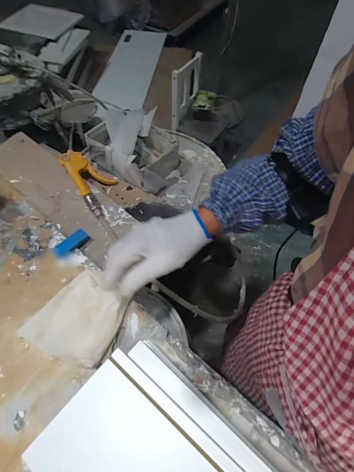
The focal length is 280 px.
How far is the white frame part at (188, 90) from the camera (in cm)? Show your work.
Edges: (200, 52), (172, 129)
Physical span ≈ 43.3 cm
Apparent span = √((200 - 172)² + (129 - 52)²) = 82 px
Distance from the camera = focal length × physical span / apparent span = 280 × 43.3 / 82 = 147.9 cm
